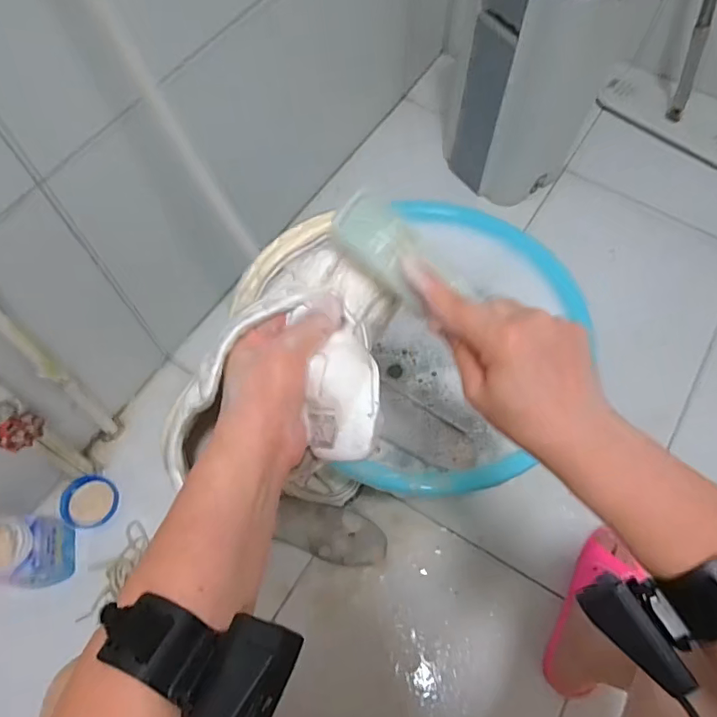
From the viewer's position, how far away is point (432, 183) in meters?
1.149

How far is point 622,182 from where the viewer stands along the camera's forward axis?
120.0cm

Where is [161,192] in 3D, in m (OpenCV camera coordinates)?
(-0.253, -0.209, 0.707)

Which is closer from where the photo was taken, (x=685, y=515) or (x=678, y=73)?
(x=685, y=515)

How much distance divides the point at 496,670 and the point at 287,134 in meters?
0.871

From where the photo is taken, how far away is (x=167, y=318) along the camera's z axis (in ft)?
2.603

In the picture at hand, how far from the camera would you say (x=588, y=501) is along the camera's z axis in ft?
0.970

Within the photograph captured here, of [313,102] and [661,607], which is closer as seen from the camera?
[661,607]

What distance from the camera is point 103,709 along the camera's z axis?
220 millimetres

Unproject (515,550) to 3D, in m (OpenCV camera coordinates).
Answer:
(0.255, 0.315, 0.797)

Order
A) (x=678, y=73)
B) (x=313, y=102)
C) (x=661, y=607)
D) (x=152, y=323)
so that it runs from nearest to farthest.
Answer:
(x=661, y=607)
(x=152, y=323)
(x=313, y=102)
(x=678, y=73)

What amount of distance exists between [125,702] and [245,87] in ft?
2.631

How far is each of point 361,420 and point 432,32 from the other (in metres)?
1.101

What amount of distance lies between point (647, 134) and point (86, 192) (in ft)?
3.631

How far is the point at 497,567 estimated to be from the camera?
733 millimetres

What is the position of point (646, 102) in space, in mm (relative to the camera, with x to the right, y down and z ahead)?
(609, -529, 1126)

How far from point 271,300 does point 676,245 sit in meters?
0.969

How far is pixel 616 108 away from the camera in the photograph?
1.151m

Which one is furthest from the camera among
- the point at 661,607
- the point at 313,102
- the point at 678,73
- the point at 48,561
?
the point at 678,73

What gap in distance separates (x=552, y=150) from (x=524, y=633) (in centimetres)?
84.7

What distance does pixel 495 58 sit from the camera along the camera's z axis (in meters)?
0.838

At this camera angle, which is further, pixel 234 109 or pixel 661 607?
pixel 234 109

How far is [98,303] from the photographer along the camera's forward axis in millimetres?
782
